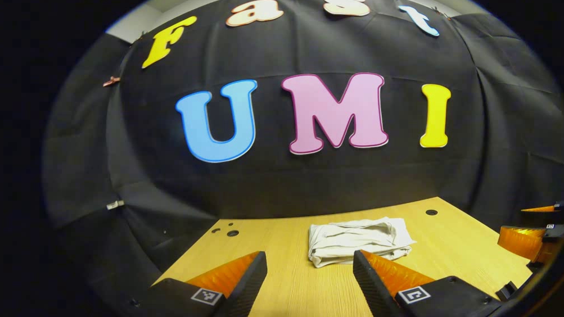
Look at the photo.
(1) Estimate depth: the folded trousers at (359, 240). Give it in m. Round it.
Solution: 0.45m
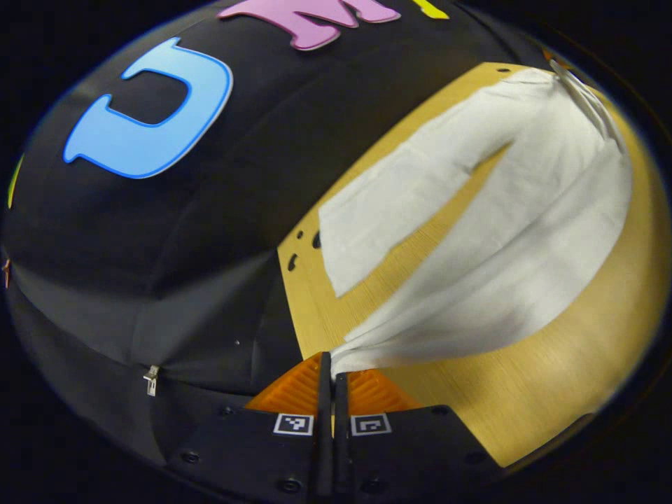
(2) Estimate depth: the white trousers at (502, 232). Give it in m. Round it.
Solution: 0.21m
